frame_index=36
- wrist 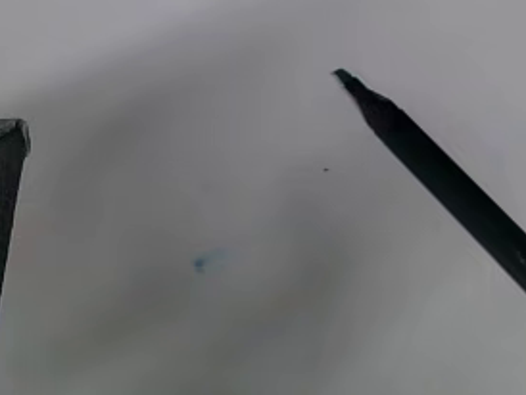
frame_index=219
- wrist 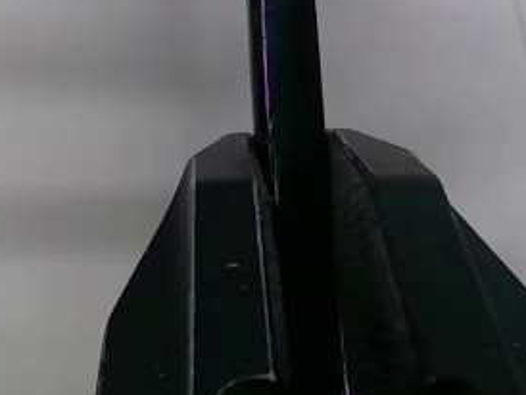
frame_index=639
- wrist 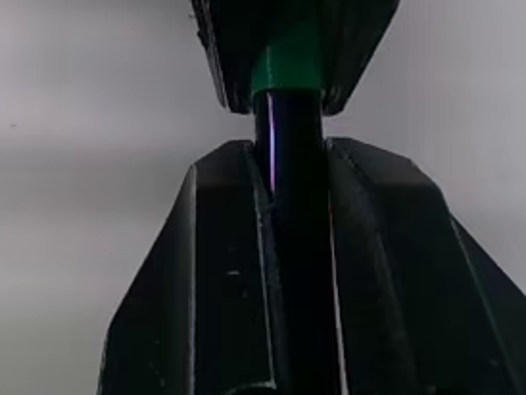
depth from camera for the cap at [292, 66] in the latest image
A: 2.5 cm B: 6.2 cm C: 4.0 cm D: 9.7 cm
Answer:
D
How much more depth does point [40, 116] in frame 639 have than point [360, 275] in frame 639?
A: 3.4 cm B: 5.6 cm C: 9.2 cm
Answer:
C
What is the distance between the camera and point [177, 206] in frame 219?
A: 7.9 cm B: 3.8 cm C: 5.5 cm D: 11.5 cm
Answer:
A
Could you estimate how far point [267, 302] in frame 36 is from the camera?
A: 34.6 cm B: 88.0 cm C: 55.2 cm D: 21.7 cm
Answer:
D
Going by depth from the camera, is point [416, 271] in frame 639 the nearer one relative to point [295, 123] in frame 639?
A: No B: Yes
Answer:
B
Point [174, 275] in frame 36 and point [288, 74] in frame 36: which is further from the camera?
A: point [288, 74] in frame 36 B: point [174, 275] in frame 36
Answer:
A
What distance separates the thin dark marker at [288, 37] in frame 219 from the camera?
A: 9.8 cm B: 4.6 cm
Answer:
A
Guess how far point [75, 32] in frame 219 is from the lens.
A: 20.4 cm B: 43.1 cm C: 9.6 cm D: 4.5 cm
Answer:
A
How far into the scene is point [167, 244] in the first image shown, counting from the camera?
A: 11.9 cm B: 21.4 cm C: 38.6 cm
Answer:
B
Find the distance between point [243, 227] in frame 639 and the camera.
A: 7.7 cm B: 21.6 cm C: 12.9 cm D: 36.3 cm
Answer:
A
